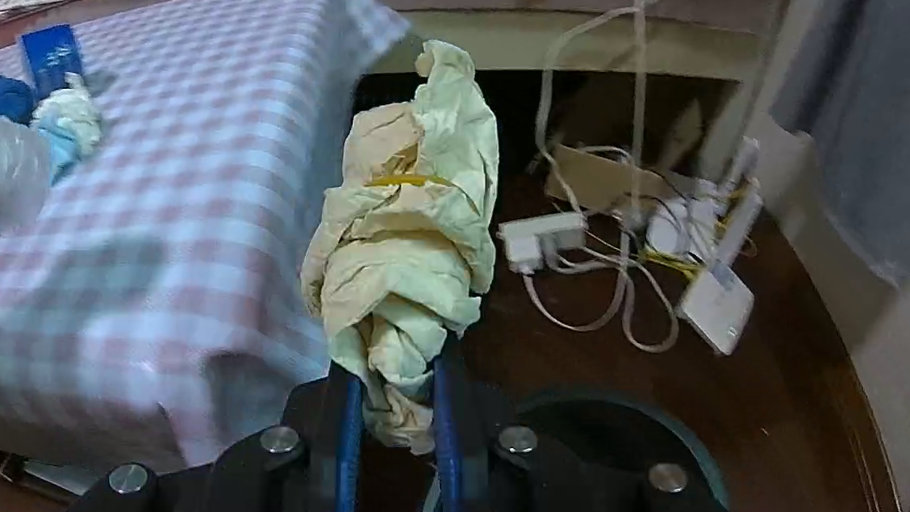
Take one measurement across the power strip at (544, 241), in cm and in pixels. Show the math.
Actual size ~ 8.0 cm
Endpoints: (539, 216), (550, 266)
Size in the image = sqrt((550 - 539)**2 + (266 - 216)**2) = 51 px
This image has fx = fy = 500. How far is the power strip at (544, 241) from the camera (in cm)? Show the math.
Depth = focal length * actual size / size in the image = 500 * 8.0 / 51 = 78.4 cm
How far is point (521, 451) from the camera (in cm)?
7.4
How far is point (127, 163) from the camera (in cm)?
29.2
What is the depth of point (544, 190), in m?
0.889
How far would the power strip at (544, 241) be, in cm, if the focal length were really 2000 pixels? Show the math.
Depth = focal length * actual size / size in the image = 2000 * 8.0 / 51 = 313.7 cm
